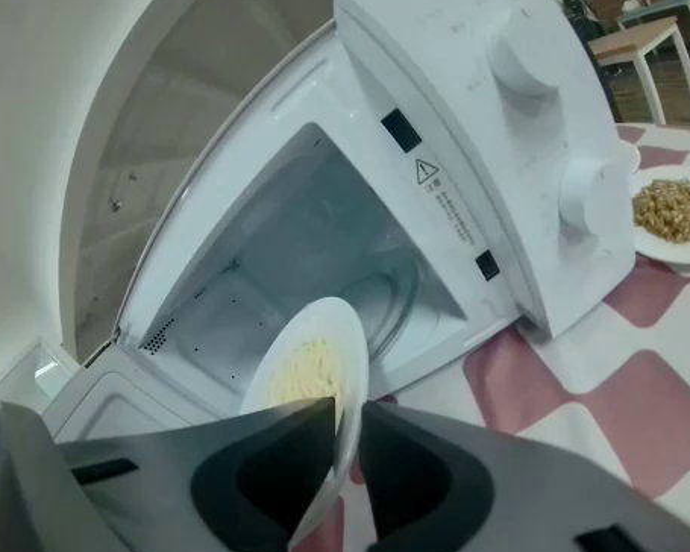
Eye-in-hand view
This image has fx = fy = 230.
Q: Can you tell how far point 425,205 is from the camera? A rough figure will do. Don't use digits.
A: Twelve centimetres
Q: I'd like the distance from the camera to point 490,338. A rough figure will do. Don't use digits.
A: Eighteen centimetres
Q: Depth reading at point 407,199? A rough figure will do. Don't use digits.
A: Twelve centimetres
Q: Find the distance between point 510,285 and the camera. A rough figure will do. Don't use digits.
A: Fourteen centimetres
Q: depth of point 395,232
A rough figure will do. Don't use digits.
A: Thirty-nine centimetres
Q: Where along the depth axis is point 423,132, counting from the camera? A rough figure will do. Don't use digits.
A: Ten centimetres
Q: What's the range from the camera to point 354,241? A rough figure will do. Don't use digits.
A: Forty centimetres
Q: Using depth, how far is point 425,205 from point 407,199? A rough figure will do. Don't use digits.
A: One centimetre
